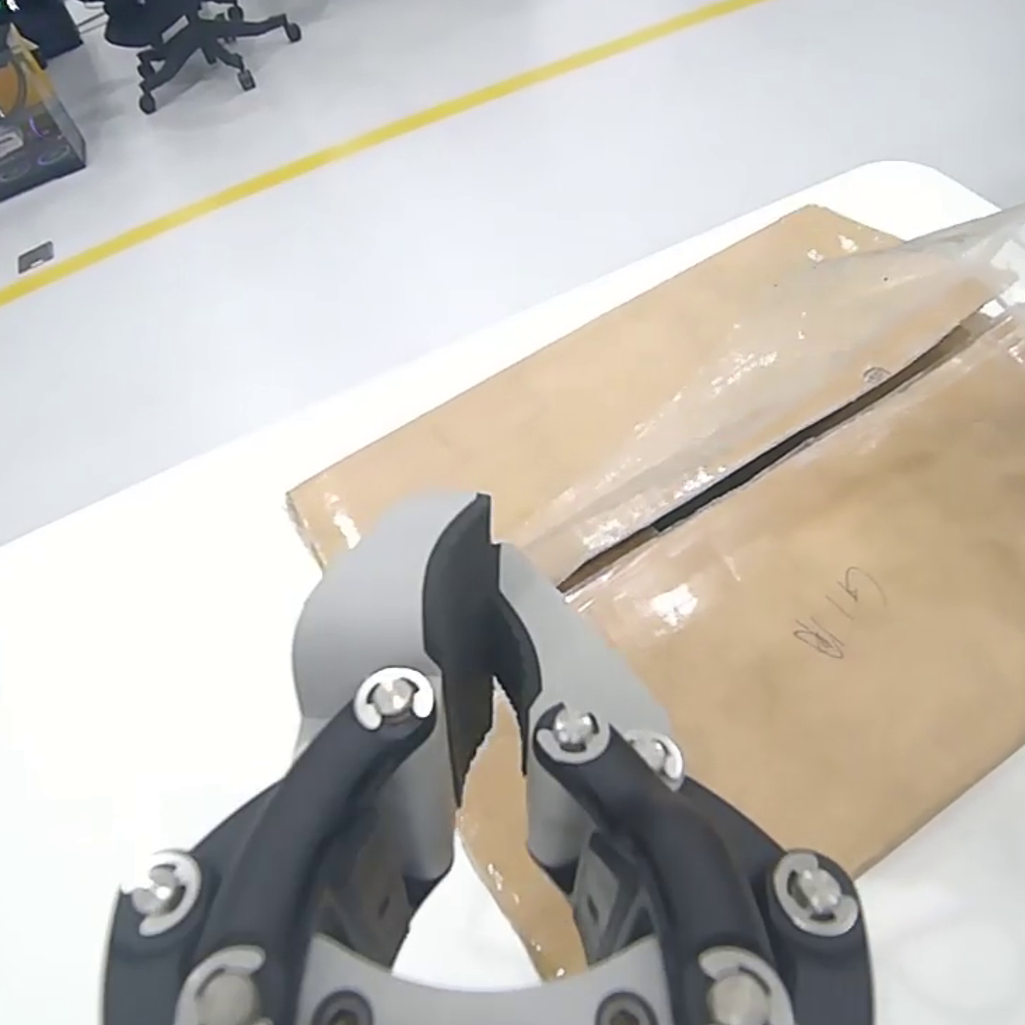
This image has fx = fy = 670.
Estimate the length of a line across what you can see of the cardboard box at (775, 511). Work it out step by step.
Real span: about 24.4 cm
Edge pixels: (604, 317), (997, 762)
Span in pixels = sqrt((997 - 604)^2 + (762 - 317)^2) = 594 px
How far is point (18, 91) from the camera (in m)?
2.10
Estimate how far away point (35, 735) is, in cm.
44.8
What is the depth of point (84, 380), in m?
1.63
